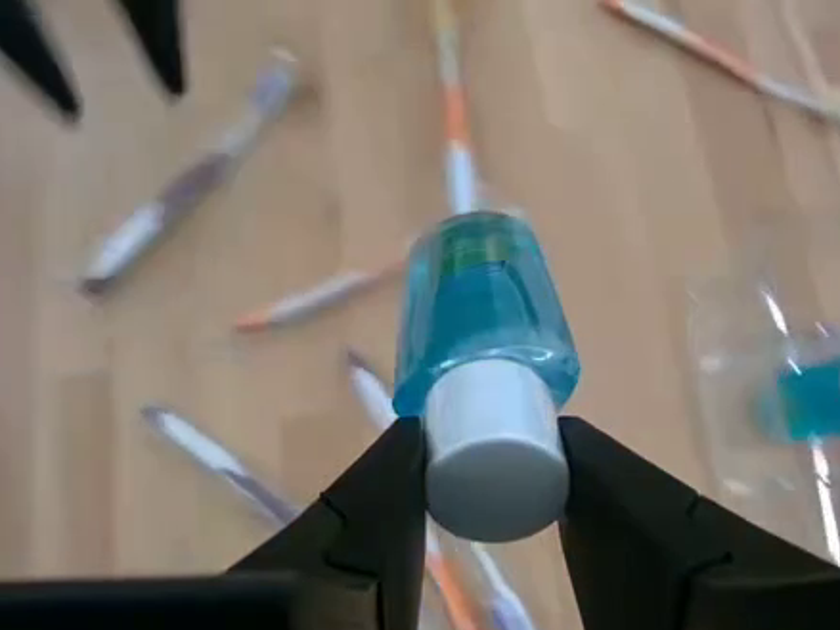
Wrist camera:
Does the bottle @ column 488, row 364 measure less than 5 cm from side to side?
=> Yes.
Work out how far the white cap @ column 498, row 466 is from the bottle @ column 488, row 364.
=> 2.0 cm.
